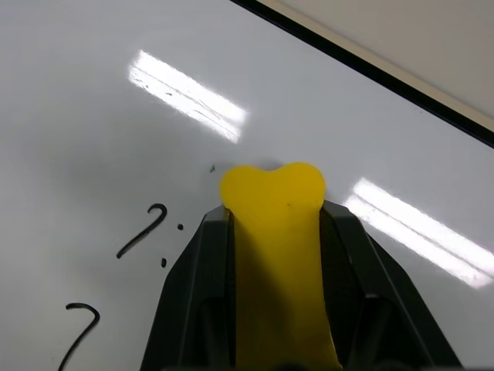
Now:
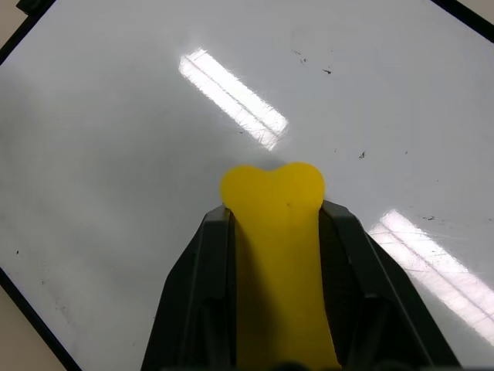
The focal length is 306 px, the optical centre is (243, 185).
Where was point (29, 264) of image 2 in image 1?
out of view
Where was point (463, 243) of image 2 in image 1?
hidden
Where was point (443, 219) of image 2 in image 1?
hidden
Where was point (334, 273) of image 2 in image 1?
on the gripper
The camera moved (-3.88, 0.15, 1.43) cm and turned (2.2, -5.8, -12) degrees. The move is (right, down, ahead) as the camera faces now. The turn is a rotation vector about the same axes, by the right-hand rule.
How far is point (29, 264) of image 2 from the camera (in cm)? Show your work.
Match in image 1: out of view, so can't triangulate
Depth ≈ 12.7 cm
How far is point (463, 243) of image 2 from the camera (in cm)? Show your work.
Match in image 1: hidden, so can't triangulate
Depth ≈ 10.8 cm
